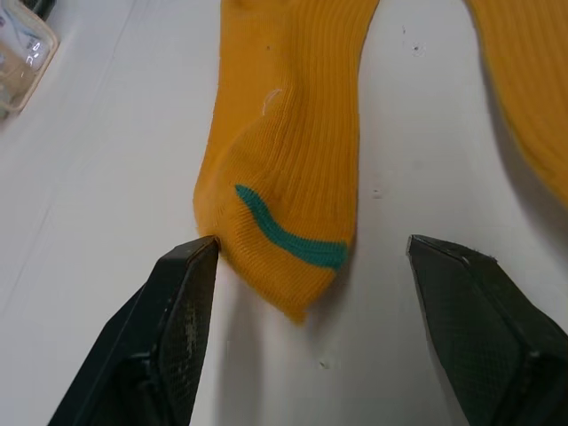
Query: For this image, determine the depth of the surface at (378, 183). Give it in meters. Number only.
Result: 0.117
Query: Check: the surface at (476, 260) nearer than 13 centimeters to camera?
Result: yes
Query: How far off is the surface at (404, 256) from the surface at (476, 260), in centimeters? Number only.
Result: 3.3
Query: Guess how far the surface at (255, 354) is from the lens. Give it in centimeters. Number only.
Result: 11.1
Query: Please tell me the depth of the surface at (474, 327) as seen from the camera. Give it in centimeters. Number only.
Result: 6.5
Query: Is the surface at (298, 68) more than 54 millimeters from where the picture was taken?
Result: yes
